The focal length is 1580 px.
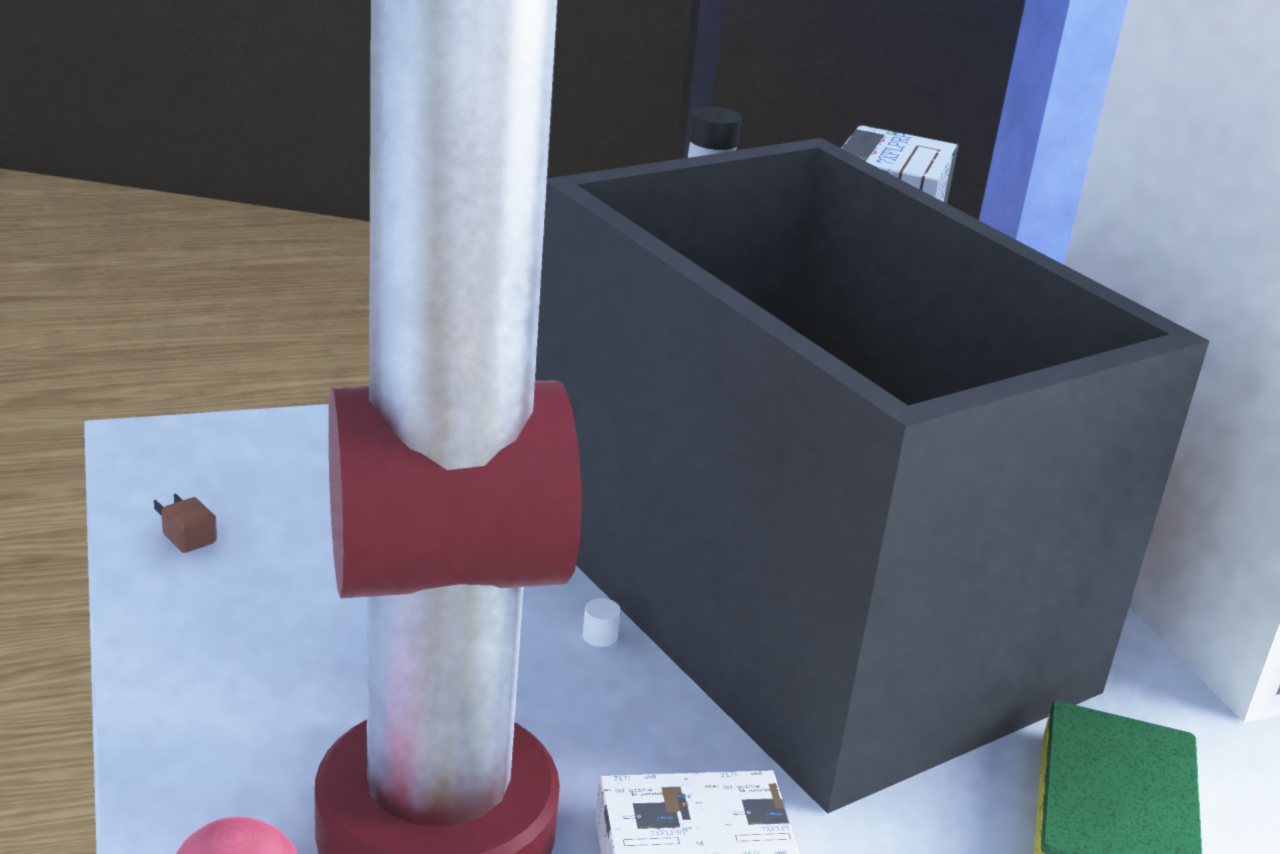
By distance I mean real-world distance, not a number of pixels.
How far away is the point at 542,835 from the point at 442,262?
281mm

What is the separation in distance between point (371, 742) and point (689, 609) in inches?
8.35

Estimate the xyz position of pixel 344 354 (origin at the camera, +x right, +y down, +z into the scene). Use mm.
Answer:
(-568, -139, 3041)

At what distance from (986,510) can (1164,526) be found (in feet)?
0.78

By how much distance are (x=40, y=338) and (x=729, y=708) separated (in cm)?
247.4

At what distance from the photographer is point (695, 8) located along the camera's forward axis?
2604 millimetres

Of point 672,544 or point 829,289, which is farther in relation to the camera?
point 829,289

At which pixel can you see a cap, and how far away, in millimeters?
[601, 622], 867 millimeters

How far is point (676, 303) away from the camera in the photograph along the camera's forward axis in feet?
2.60

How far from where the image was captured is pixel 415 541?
0.61 m

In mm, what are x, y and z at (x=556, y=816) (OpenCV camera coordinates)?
(-38, 179, 727)

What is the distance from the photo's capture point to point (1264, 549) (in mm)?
842

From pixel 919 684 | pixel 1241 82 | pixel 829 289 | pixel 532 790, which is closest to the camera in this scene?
pixel 532 790

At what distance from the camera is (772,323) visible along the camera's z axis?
743mm

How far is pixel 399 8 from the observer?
20.94 inches

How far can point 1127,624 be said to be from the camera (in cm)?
94.0

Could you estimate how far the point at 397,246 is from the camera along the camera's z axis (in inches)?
22.49

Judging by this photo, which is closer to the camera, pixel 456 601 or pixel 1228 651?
pixel 456 601
